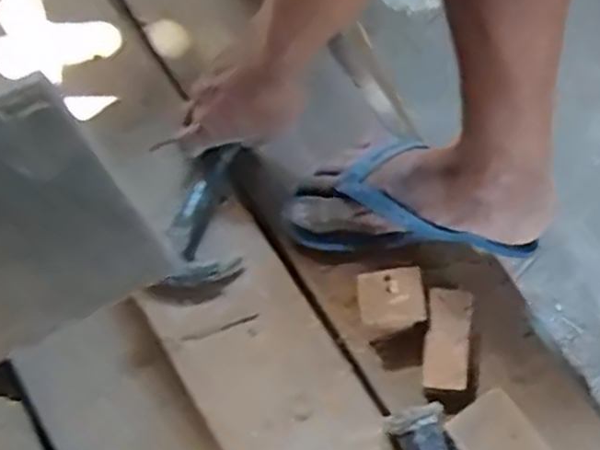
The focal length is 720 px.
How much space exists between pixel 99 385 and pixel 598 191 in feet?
6.005

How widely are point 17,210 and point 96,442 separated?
39.2 cm

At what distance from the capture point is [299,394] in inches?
23.58

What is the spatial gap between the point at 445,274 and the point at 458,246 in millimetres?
31

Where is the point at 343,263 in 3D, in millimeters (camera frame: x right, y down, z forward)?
(41, 36, 658)

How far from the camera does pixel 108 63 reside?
783 mm

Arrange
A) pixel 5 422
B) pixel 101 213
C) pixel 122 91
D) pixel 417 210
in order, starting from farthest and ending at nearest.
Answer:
pixel 122 91
pixel 417 210
pixel 5 422
pixel 101 213

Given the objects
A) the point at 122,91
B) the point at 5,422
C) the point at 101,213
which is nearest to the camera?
the point at 101,213

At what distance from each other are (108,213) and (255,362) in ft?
0.983

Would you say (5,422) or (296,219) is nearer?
(5,422)

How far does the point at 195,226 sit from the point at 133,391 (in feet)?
0.528

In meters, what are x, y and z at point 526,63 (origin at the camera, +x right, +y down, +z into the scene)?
(0.166, -0.119, 0.519)

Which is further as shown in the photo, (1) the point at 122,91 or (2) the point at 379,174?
(1) the point at 122,91

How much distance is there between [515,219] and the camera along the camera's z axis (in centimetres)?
62.8

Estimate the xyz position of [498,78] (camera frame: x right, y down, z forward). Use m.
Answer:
(0.148, -0.109, 0.531)

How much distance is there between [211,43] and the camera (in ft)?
2.612

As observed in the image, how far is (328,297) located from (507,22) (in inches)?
10.98

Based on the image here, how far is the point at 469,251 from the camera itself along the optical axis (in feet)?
2.168

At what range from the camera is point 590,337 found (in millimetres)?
1901

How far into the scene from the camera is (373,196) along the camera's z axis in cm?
63.8

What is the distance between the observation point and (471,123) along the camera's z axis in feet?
1.859

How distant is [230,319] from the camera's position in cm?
64.1

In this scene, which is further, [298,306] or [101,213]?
[298,306]
